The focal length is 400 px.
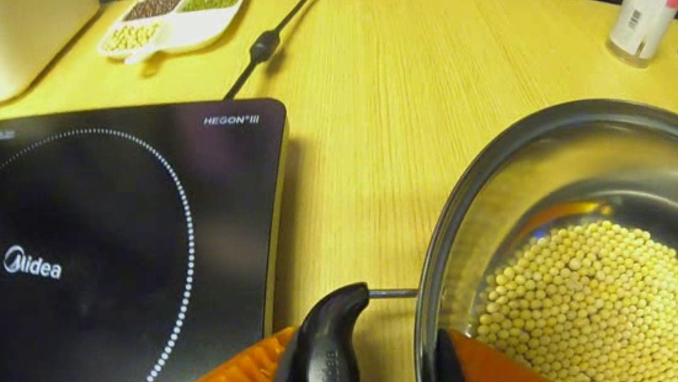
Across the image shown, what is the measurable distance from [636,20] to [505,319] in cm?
37.5

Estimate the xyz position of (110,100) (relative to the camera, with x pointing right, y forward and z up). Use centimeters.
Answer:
(-21.7, 31.5, 9.1)

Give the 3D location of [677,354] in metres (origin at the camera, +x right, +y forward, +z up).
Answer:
(0.205, 0.155, -0.123)

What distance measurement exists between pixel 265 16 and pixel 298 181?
25.0cm

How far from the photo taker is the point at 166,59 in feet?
1.136

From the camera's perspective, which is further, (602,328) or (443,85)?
(443,85)

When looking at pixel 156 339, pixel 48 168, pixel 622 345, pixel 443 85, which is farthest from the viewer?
pixel 443 85

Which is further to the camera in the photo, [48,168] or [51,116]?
[51,116]

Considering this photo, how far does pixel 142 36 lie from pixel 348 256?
0.343 meters

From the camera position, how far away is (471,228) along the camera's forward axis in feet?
0.576

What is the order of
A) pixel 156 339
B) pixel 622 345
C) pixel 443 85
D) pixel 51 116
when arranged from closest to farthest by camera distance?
pixel 156 339 < pixel 622 345 < pixel 51 116 < pixel 443 85

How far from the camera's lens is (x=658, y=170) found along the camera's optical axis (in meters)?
0.177

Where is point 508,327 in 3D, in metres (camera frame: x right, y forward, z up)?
(0.089, 0.186, -0.085)

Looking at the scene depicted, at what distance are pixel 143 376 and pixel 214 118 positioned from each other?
16.5 centimetres

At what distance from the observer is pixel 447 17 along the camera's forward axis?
375 mm

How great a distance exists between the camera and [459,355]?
4.62 inches

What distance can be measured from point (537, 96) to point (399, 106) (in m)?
0.125

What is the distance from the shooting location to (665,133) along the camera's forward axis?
157 millimetres

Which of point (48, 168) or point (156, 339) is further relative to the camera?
point (48, 168)

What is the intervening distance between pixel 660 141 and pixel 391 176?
0.171 meters

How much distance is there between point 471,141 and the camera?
0.894ft

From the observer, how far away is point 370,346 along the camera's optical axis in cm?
19.2

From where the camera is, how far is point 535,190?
191 millimetres
